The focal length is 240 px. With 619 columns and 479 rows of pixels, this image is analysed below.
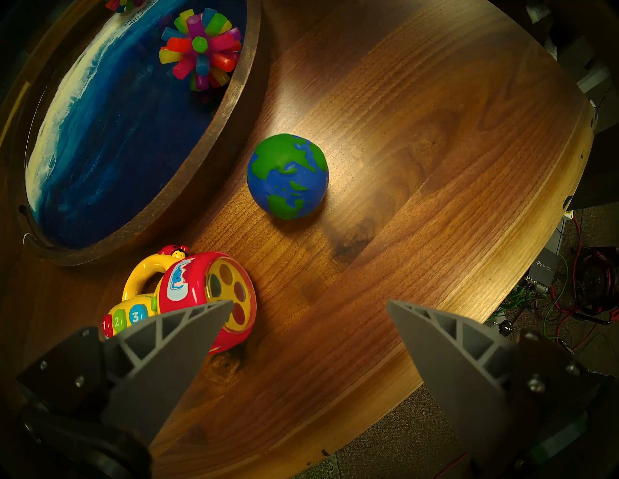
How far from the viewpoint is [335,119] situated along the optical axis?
0.22 metres

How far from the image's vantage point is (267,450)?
0.22 metres

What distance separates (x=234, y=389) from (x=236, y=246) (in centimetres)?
14.4

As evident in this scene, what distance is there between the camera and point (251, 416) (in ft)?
0.72

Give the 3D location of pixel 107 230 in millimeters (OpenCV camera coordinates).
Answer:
(-214, -11, 221)

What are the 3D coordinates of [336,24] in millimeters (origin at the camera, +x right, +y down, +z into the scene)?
(30, -232, 217)

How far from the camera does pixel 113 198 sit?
22.1cm

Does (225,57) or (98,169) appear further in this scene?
(98,169)

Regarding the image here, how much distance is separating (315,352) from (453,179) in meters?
0.21

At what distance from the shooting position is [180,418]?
226 mm

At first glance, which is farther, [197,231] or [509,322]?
[509,322]

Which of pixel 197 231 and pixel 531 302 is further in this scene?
pixel 531 302

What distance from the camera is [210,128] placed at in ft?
0.59

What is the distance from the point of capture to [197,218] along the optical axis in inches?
8.90

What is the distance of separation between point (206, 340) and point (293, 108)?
0.21 metres

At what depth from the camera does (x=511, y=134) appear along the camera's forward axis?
20.0cm

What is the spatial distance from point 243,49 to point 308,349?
10.76 inches
